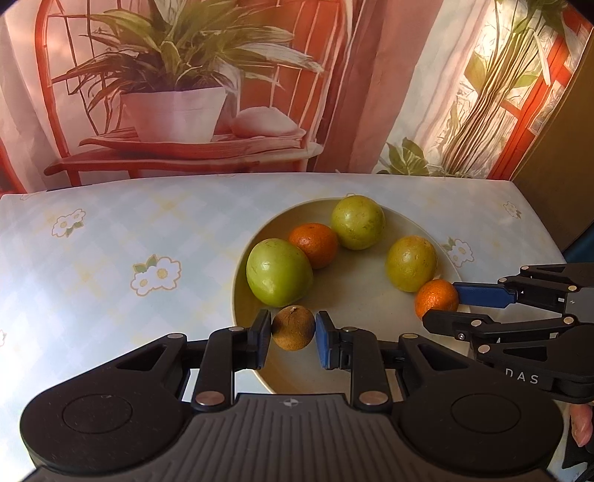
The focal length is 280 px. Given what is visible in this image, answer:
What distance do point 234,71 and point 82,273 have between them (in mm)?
274

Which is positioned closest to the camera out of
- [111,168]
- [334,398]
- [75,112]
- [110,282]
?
[334,398]

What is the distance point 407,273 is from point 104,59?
402 millimetres

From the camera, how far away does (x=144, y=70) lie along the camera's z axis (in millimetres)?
245

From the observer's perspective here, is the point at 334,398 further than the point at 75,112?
No

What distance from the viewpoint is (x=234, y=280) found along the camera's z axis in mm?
188

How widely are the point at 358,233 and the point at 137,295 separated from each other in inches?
7.37

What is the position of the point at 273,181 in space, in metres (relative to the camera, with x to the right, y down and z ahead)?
(-0.019, -0.077, 0.301)

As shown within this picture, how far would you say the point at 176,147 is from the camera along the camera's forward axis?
35.0 centimetres

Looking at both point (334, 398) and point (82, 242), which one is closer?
point (334, 398)

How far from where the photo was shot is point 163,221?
24.4 centimetres

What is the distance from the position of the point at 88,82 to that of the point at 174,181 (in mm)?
196

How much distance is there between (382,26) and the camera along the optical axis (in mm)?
243

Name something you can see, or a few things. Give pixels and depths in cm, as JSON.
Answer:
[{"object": "orange mandarin", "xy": [314, 245], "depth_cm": 20.9}, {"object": "small brown fruit", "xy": [293, 328], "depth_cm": 14.3}, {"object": "pale plate", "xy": [356, 312], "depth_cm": 21.2}]

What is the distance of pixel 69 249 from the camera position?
211mm

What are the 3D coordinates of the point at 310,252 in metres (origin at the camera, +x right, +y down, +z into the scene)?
(0.015, 0.001, 0.209)

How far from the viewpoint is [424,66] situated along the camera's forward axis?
0.974 feet

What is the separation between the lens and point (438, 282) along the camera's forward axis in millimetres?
196
